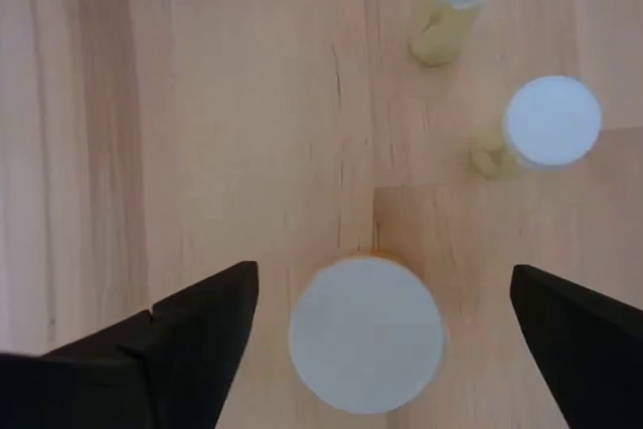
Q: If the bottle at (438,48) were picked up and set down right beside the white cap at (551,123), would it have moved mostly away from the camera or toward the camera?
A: toward the camera
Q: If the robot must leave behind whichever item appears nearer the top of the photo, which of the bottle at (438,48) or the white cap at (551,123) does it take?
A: the white cap
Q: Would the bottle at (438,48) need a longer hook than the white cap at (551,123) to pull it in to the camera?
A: yes
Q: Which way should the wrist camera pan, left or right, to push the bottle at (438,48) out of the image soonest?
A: left
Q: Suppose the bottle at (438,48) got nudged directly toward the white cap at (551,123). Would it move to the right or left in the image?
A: right
